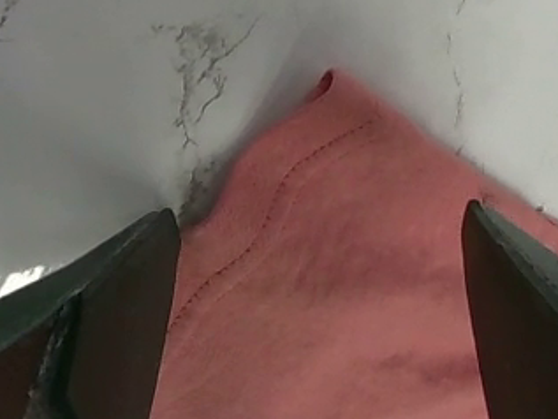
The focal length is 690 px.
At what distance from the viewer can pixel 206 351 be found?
0.175 m

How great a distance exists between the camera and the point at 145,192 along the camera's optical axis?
0.149m

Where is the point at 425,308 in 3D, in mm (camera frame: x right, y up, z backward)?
(42, -28, -201)

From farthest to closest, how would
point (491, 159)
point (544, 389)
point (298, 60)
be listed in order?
1. point (491, 159)
2. point (298, 60)
3. point (544, 389)

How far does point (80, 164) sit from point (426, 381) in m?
0.130

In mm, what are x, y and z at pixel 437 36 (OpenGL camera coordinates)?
(39, 42, -163)

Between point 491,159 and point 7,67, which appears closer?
point 7,67

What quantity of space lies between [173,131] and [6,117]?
0.032m

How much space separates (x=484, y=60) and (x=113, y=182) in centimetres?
9.8

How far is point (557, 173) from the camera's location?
209 millimetres

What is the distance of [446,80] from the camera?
17.1cm

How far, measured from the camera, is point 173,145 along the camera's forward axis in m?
0.146

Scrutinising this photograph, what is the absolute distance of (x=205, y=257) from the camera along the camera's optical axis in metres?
0.162

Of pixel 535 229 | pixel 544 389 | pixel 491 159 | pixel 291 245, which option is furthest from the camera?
pixel 535 229

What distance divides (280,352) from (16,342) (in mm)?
111

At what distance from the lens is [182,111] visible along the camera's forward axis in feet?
0.470

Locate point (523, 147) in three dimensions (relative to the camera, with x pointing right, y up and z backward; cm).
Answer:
(7.1, 1.8, -19.6)

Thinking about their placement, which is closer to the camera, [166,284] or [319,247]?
[166,284]

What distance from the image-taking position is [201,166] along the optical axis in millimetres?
152

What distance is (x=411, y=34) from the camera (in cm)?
16.0

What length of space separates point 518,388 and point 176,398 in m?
0.095

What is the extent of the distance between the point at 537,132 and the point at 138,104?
0.388 feet

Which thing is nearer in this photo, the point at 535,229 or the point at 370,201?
the point at 370,201
